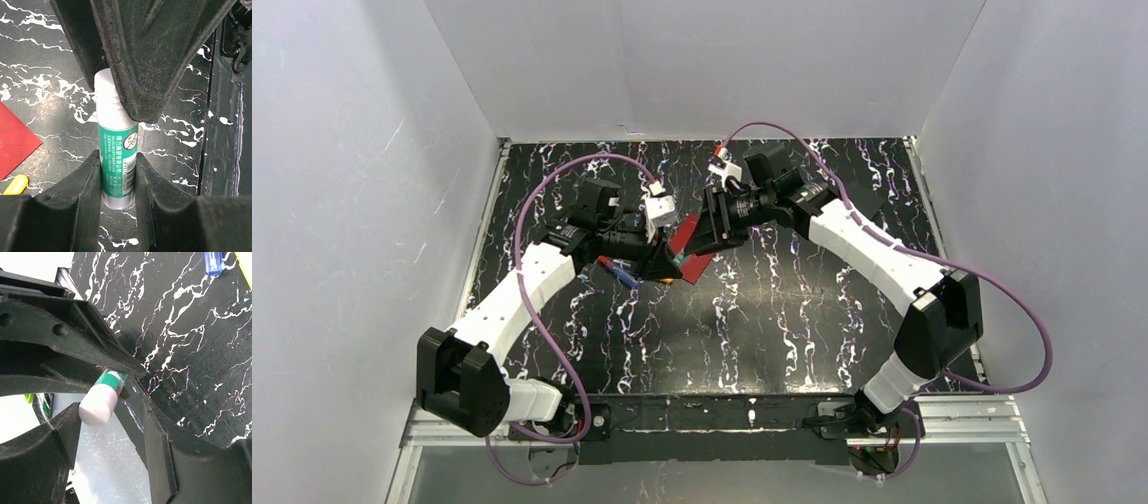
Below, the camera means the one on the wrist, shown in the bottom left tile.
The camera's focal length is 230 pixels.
Work out how far left or right the blue pen seen at (x=212, y=262) is from the claw. (in cm) Roughly is fine.

13 right

how far ahead of the gripper tips is the blue pen seen at (x=212, y=262) along its axis
(in cm) Roughly is fine. Just the number.

23

